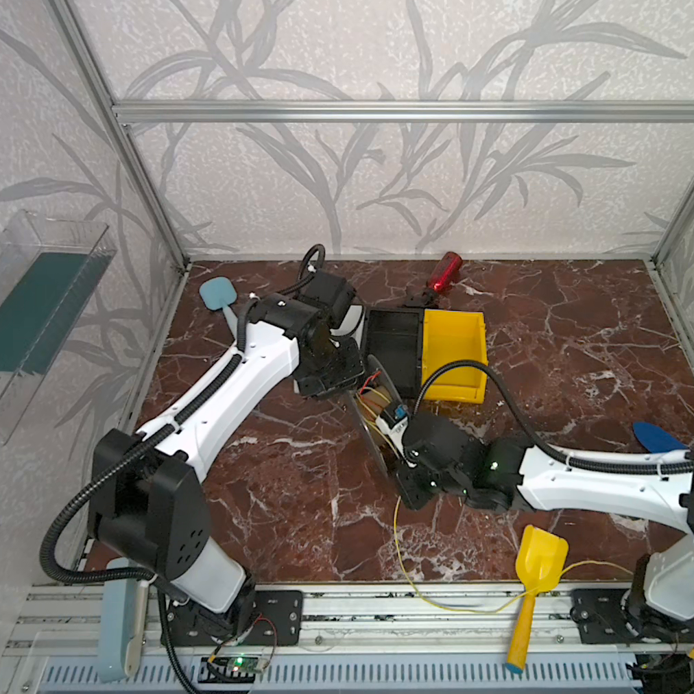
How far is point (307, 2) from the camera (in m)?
0.840
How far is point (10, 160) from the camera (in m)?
0.745
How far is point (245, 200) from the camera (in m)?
1.153
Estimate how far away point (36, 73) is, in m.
0.796
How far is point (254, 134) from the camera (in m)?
1.019
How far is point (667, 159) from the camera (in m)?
1.076
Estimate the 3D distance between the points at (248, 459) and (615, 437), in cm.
68.0
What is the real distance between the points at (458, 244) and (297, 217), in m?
0.397
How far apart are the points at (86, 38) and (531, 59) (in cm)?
77.6
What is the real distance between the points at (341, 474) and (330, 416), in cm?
11.7
